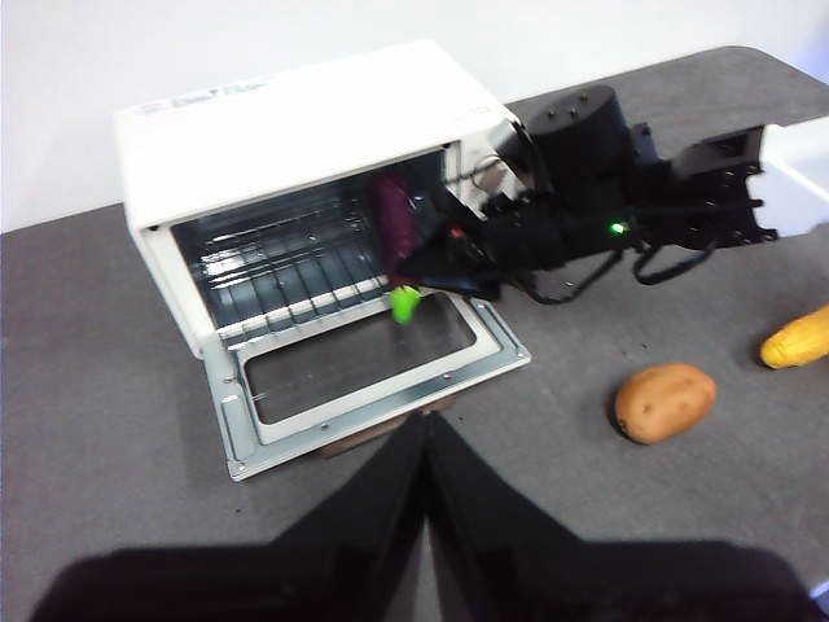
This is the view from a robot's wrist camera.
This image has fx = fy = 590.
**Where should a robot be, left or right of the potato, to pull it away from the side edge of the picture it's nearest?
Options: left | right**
left

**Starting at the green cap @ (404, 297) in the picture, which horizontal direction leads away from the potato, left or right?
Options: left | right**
left

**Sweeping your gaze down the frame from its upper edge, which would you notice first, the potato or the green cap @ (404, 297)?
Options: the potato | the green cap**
the green cap

